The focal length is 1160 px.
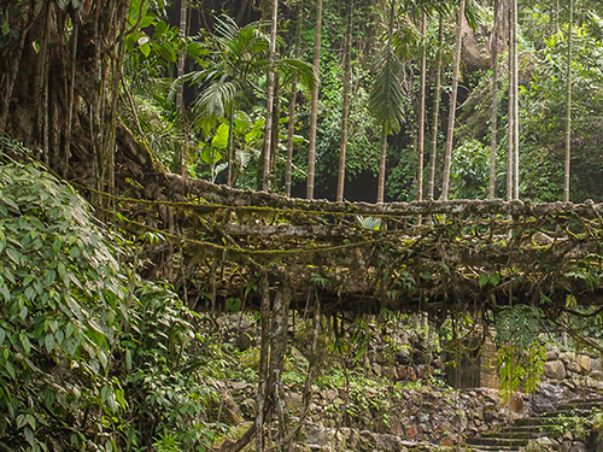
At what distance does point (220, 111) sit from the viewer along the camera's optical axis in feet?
48.6

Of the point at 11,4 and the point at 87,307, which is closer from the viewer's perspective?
the point at 87,307

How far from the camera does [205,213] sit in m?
9.44

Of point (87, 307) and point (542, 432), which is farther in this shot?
point (542, 432)

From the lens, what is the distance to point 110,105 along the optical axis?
28.3 feet

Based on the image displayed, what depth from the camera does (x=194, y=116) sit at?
16.0 m

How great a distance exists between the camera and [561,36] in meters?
23.3

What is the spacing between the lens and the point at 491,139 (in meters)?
20.1

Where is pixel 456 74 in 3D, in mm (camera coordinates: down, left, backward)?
(-2372, -2419, -18086)

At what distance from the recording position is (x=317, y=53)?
16309 mm

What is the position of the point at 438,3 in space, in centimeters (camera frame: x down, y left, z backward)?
(-208, -128, -1088)

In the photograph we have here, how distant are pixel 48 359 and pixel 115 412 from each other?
40.2 inches

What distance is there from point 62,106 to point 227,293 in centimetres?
217

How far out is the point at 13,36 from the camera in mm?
8119

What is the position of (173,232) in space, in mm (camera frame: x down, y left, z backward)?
(51, 950, -9302)

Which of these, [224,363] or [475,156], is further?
[475,156]

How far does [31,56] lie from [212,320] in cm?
261

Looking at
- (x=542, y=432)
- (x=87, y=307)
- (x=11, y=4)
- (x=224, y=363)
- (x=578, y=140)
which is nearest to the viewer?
(x=87, y=307)

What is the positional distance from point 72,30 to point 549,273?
3990 millimetres

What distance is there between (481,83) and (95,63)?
16.2m

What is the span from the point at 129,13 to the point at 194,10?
59.1ft

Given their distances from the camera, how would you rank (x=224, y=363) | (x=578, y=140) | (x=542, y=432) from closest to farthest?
(x=224, y=363) < (x=542, y=432) < (x=578, y=140)

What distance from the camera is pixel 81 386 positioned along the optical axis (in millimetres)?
7453
